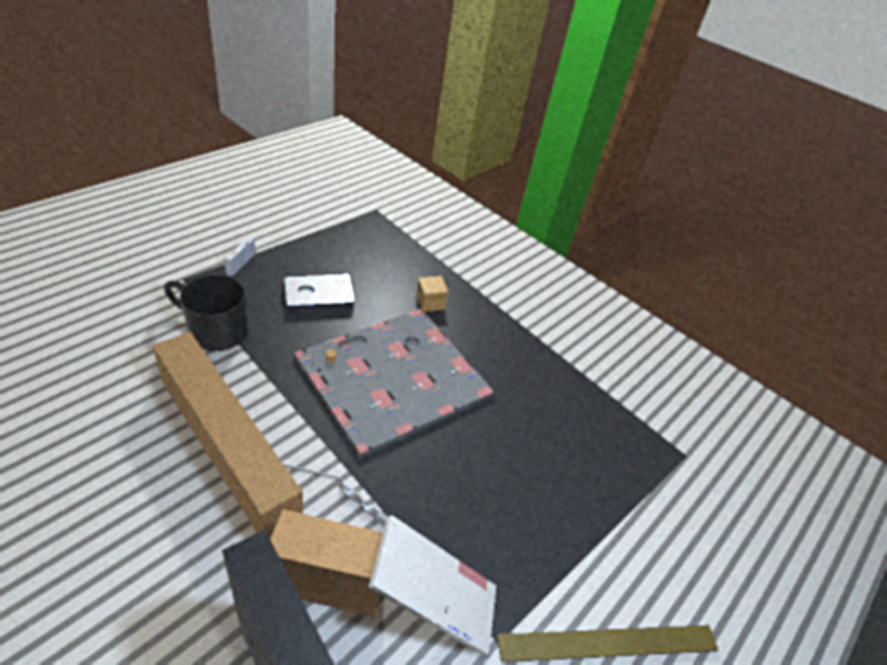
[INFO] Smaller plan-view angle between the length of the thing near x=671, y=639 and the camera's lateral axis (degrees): 5°
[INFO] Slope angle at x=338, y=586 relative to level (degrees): 90°
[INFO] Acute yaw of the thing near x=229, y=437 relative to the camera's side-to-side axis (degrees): 51°
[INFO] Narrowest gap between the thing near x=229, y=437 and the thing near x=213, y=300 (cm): 3 centimetres
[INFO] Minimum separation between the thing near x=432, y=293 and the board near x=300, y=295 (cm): 9 centimetres
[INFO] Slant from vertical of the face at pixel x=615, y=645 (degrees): 89°
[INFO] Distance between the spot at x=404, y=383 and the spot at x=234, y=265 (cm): 31 centimetres
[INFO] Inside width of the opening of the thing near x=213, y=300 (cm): 7 centimetres
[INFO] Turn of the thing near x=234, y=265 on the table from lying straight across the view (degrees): 70°
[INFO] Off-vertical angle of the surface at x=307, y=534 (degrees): 90°
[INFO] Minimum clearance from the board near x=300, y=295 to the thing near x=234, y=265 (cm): 8 centimetres
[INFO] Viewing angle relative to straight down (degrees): 46°
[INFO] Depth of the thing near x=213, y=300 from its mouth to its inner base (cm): 6 centimetres
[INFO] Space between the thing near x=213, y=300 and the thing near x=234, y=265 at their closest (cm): 7 centimetres
